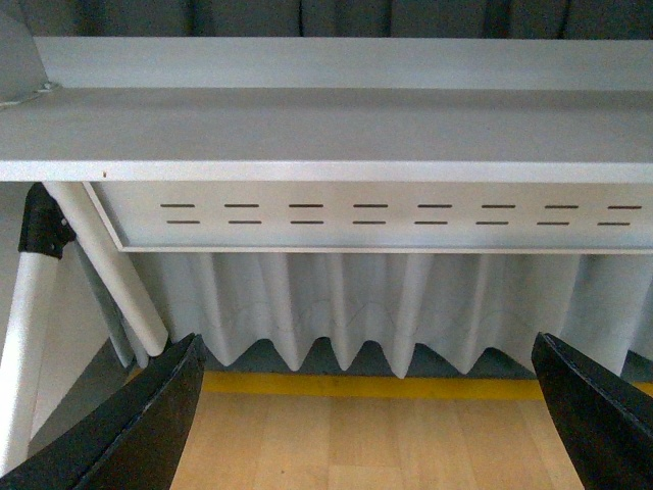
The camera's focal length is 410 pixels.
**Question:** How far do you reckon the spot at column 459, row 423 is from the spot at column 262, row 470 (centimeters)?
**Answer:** About 36.8 centimeters.

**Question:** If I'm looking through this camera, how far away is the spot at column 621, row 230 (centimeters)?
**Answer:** Roughly 56.8 centimeters from the viewpoint.

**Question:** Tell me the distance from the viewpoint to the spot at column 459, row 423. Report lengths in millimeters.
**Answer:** Its depth is about 759 millimeters.

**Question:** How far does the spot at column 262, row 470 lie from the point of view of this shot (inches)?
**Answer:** The camera is 26.7 inches from the spot at column 262, row 470.

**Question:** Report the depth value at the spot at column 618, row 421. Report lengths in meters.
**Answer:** 0.072 meters from the camera.

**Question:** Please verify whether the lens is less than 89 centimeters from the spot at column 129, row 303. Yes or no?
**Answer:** Yes.

